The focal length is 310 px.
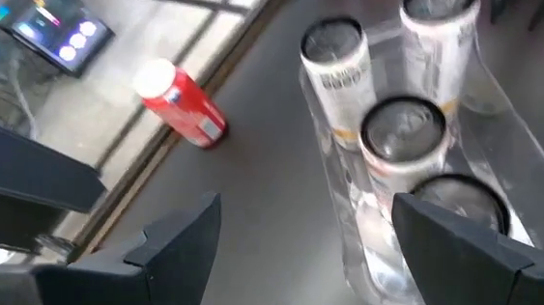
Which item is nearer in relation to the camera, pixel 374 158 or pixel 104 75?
pixel 374 158

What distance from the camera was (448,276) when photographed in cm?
7.5

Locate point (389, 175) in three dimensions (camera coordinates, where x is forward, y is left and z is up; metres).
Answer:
(0.206, -0.078, -0.015)

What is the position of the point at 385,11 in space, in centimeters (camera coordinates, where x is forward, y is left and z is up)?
(47.5, -17.3, 21.7)

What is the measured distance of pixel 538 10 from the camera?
381 millimetres

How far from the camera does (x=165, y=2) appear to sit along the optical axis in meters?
2.594

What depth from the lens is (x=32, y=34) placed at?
2093 mm

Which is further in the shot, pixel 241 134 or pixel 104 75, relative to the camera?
pixel 104 75

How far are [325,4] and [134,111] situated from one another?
69.97 inches

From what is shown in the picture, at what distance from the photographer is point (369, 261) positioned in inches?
12.58

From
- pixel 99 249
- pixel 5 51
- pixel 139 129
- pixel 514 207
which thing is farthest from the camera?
pixel 5 51

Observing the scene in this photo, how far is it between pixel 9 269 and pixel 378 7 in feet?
1.783

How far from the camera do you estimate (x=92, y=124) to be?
6.941 feet

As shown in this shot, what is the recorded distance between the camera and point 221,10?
2248 millimetres

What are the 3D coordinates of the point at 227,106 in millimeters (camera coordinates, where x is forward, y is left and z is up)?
(501, 71, 73)

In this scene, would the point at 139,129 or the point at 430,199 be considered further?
the point at 139,129

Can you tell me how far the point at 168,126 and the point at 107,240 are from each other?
0.192m

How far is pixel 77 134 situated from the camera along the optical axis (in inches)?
83.66

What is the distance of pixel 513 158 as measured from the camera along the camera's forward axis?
31.6 centimetres

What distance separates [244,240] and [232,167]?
0.352ft

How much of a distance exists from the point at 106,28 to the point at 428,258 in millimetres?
3034

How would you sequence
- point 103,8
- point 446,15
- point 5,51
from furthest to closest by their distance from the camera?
point 103,8 > point 5,51 > point 446,15

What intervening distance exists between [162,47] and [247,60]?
199.1cm
